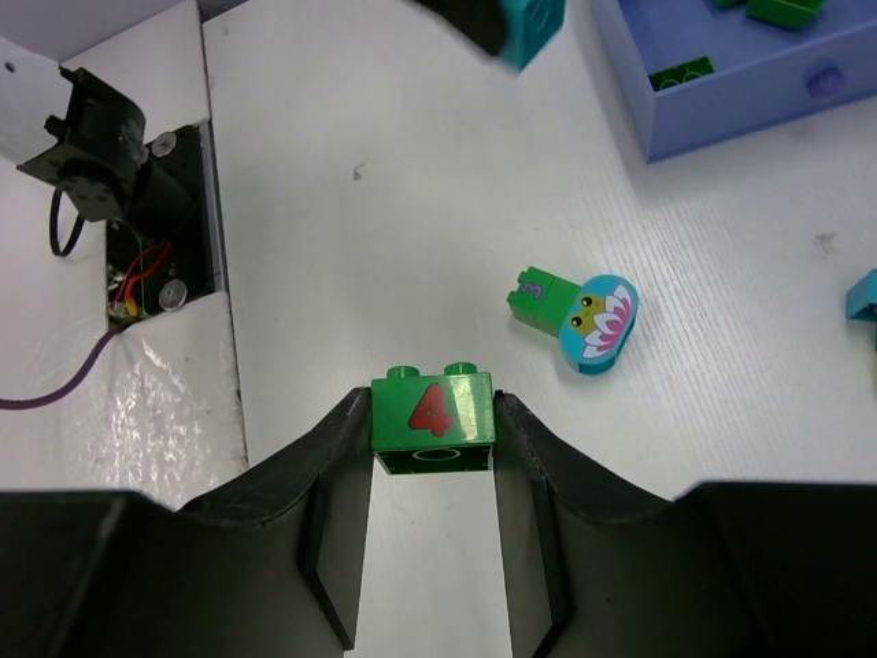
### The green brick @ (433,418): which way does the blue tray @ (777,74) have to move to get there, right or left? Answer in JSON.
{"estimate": "left"}

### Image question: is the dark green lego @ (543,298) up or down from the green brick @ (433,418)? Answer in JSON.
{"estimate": "up"}

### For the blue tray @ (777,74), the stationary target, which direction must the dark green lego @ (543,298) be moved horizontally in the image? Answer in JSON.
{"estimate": "right"}

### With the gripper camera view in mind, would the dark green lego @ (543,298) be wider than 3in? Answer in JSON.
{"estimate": false}

